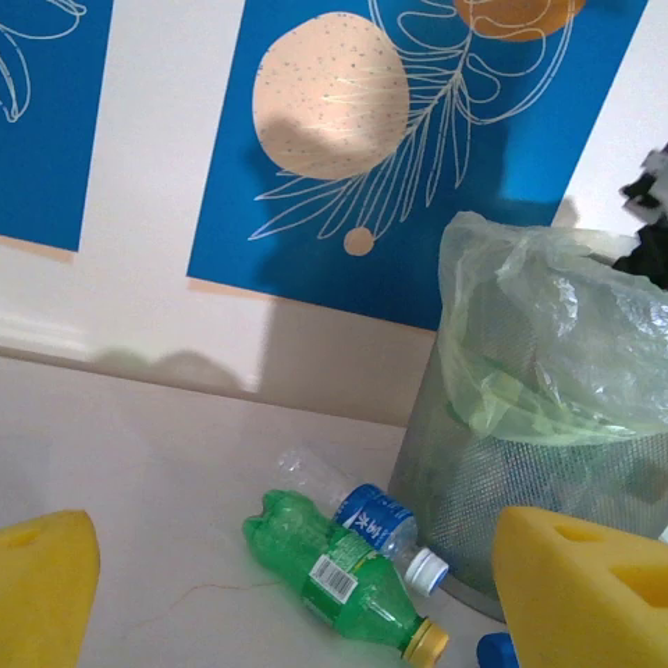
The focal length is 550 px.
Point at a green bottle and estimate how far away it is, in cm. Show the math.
Pixel: (343, 578)
Edge pixels: (318, 615), (373, 550)
Size in the image = √((373 - 318)² + (615 - 550)²) = 85 px
True size ≈ 5.7 cm
Depth = focal length · true size / size in the image = 550 · 5.7 / 85 = 36.9 cm
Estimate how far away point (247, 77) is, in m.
0.566
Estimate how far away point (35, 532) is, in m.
0.082
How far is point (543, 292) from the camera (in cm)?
33.7
